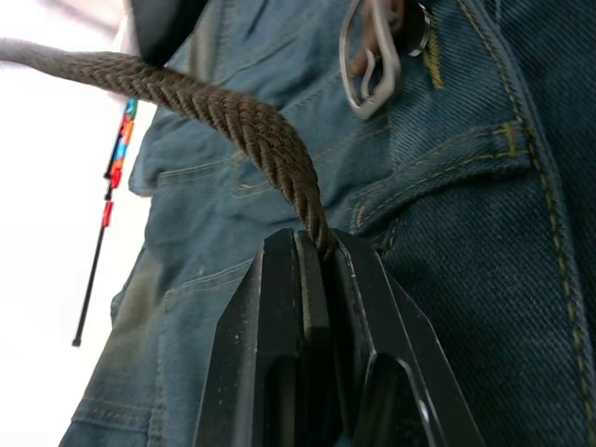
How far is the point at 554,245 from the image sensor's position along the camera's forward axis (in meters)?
0.077

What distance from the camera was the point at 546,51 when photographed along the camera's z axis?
0.093m

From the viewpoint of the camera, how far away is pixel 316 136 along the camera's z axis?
171mm

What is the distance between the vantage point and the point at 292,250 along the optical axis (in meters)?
0.074

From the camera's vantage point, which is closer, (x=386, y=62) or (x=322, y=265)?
(x=322, y=265)

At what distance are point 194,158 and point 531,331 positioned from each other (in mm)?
250

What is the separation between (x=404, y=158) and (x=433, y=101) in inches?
0.76

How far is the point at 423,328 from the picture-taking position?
0.201 feet

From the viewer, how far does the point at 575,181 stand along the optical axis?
0.079 metres

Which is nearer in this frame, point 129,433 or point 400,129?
point 400,129

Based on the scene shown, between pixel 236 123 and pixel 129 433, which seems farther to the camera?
pixel 129 433

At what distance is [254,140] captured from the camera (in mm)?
81

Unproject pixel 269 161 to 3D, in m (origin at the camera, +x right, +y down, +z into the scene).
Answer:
(-0.006, -0.013, 0.080)

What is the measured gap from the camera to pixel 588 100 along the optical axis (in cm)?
8.3

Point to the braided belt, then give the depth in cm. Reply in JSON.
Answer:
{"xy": [234, 117], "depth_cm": 8.3}

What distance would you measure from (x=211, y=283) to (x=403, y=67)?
130 mm

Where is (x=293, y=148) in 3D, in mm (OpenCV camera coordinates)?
(-1, -17, 84)

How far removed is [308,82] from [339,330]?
0.517 feet
